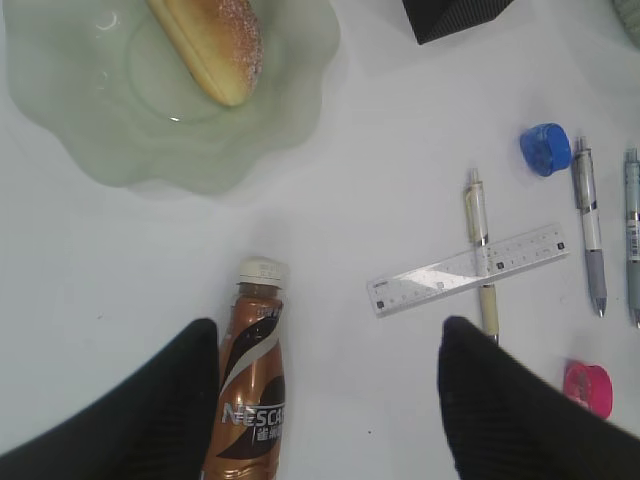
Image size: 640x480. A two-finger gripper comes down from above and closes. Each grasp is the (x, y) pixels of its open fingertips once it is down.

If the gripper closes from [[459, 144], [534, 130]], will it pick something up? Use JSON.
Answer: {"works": false, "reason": "finger_hits_object"}

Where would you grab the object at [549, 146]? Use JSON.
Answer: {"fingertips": [[539, 192], [544, 113]]}

